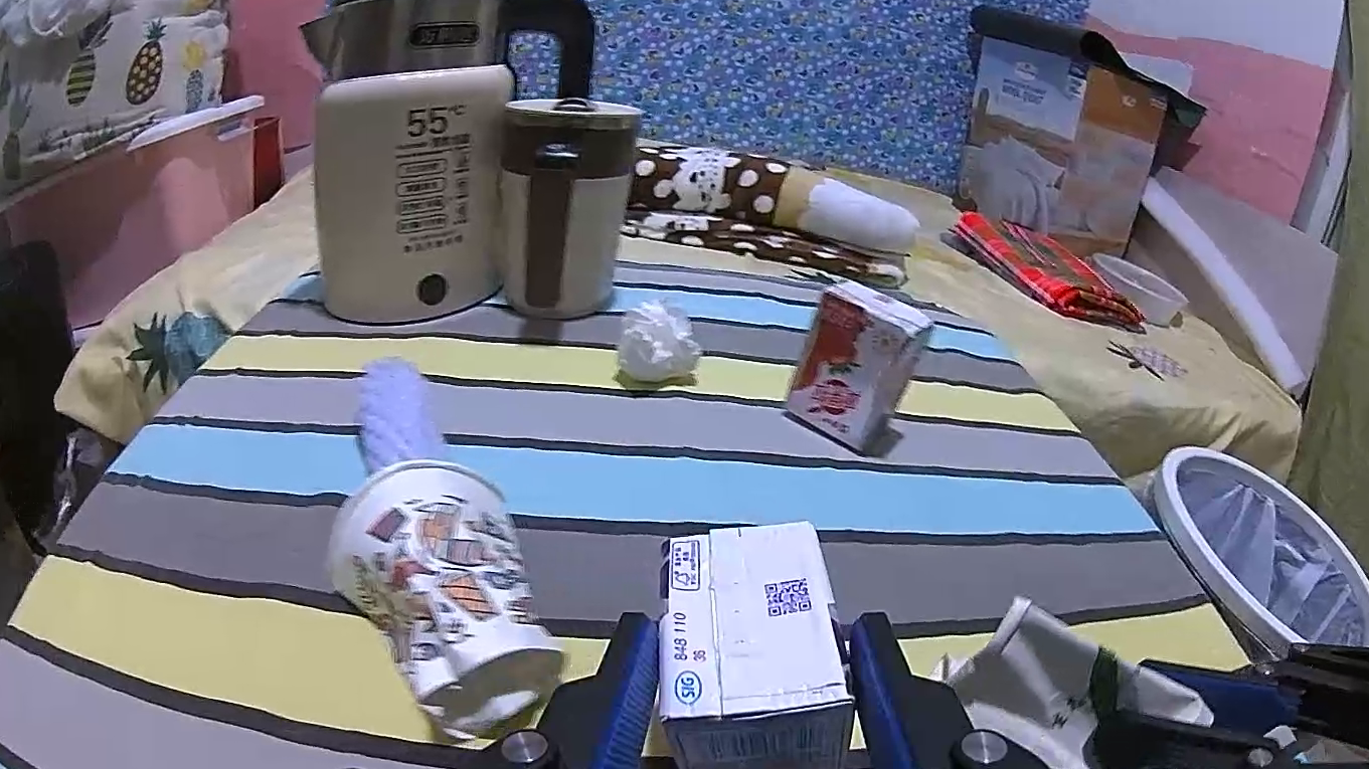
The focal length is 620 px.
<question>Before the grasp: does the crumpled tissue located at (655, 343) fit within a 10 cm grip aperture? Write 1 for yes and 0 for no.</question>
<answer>1</answer>
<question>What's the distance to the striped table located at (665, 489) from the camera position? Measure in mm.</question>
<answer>264 mm.</answer>
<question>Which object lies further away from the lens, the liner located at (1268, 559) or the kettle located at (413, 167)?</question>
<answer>The liner.</answer>
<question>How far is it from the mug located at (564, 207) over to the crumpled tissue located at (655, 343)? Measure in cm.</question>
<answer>9.0 cm.</answer>
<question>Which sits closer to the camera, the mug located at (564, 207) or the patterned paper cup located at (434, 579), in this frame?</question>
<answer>The patterned paper cup.</answer>
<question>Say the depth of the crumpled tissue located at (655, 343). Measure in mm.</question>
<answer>313 mm.</answer>
